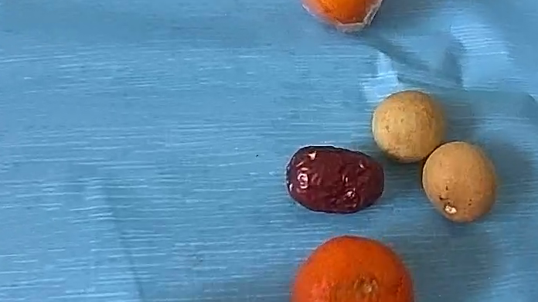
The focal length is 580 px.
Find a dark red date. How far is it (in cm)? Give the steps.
Position in the image: (333, 181)
Endpoints: (286, 175), (383, 185)
Size in pixels = sqrt((383 - 286)^2 + (185 - 175)^2) = 98 px
True size: about 3.3 cm
Depth = focal length * true size / size in pixels = 580 * 3.3 / 98 = 19.5 cm
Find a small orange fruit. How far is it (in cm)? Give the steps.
Position in the image: (354, 289)
Endpoints: (291, 299), (413, 299)
Size in pixels = 413 - 291 = 122 px
True size: about 3.6 cm
Depth = focal length * true size / size in pixels = 580 * 3.6 / 122 = 17.1 cm
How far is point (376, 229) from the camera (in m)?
0.193
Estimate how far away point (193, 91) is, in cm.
20.5
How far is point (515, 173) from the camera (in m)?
0.211
